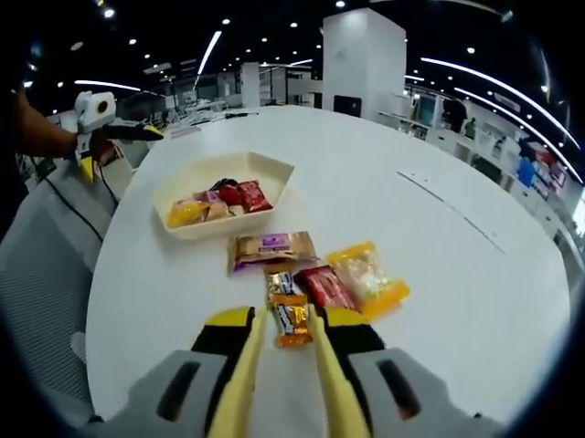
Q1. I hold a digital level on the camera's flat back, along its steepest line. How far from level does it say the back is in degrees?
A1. 52°

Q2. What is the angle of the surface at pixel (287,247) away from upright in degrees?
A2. 78°

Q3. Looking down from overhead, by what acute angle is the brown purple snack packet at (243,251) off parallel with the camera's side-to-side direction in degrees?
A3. 4°

